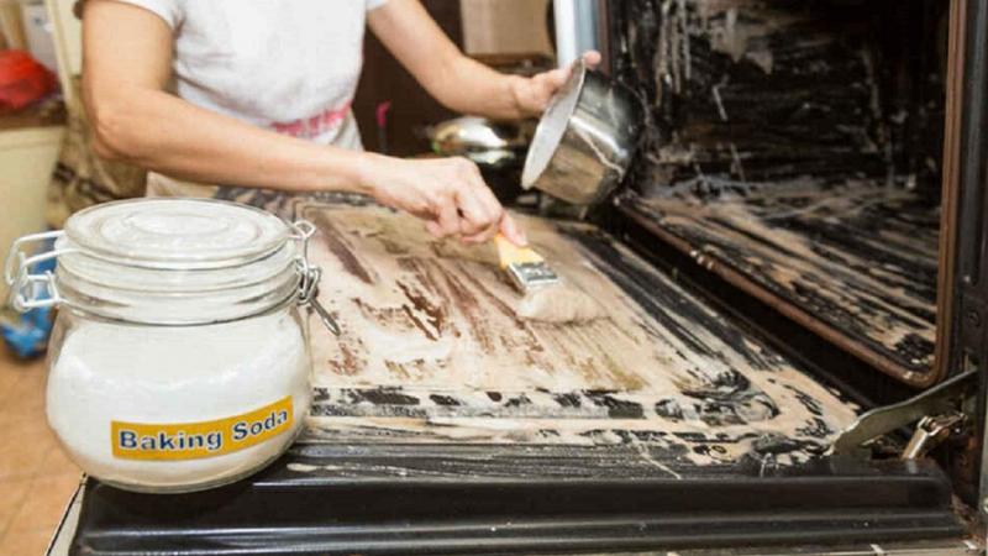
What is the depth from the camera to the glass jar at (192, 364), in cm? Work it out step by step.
Edges: (10, 306), (323, 306)
Real size across the line of sight ≈ 18.6 cm
Size in pixels = 323 - 10 = 313 px
Focal length ≈ 950 px
Depth = focal length * real size / size in pixels = 950 * 18.6 / 313 = 56.5 cm
